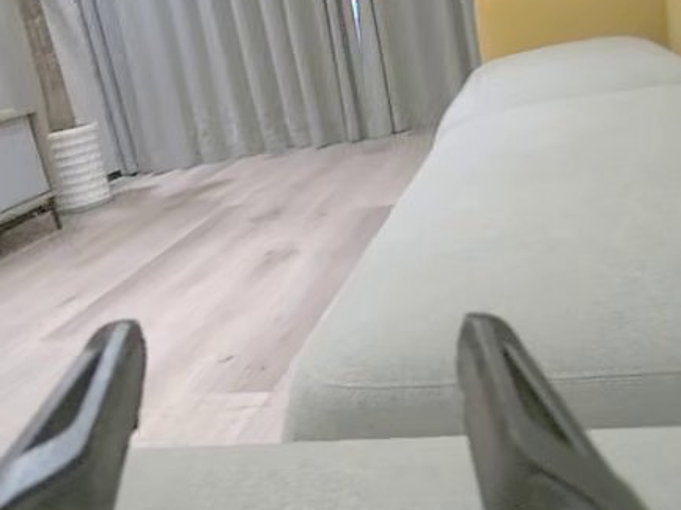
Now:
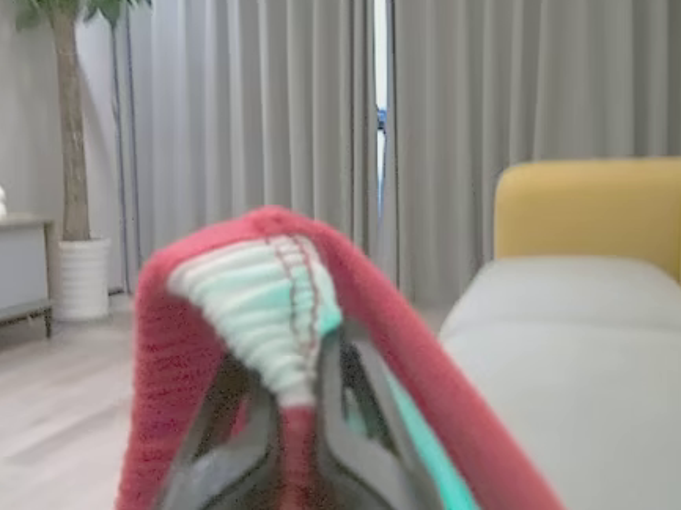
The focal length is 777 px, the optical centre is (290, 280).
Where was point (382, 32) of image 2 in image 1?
out of view
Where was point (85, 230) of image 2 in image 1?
[70, 117]
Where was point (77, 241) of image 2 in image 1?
[64, 129]
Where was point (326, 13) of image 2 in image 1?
out of view
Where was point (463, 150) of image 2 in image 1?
out of view
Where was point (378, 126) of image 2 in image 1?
out of view
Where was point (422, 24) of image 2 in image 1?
out of view
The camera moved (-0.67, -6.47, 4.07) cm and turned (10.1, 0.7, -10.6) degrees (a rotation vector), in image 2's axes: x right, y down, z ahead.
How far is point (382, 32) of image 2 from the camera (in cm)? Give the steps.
In image 1: out of view, so can't triangulate
Depth ≈ 355.1 cm
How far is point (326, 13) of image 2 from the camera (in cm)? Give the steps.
In image 1: out of view, so can't triangulate
Depth ≈ 362.5 cm
